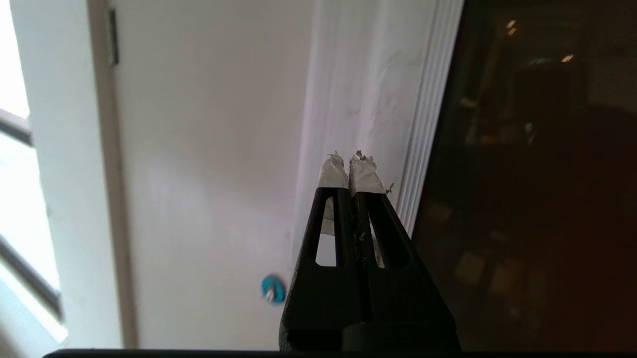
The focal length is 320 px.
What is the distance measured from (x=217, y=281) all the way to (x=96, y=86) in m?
0.486

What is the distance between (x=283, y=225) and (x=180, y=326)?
438mm

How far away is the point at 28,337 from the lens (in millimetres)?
1371

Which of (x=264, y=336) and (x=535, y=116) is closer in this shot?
(x=535, y=116)

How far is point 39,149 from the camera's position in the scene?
3.014ft

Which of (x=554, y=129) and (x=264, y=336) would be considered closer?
(x=554, y=129)

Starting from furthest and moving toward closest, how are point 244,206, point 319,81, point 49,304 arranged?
point 49,304, point 244,206, point 319,81

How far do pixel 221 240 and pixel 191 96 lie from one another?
260mm

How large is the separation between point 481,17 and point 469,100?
7.2 centimetres

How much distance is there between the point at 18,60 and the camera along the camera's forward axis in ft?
2.820

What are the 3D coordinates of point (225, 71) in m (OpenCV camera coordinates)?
(-0.145, -0.167, 0.494)

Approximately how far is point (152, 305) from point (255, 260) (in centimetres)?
41.4

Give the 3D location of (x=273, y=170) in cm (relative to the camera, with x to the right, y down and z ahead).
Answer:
(-6.8, -1.5, 48.0)

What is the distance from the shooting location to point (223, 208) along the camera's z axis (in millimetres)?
563

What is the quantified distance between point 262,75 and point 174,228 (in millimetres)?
393

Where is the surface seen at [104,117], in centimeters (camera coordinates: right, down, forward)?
(-47.2, -13.7, 70.4)

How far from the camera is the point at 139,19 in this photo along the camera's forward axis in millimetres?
592

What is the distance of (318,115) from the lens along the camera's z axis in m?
0.405

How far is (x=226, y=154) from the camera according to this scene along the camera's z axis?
1.749ft

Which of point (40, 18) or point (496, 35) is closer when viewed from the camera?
point (496, 35)

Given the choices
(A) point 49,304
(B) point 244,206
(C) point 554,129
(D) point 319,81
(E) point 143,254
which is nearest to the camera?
(C) point 554,129

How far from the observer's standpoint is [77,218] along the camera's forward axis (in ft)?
2.811

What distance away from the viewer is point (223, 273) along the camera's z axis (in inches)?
23.60
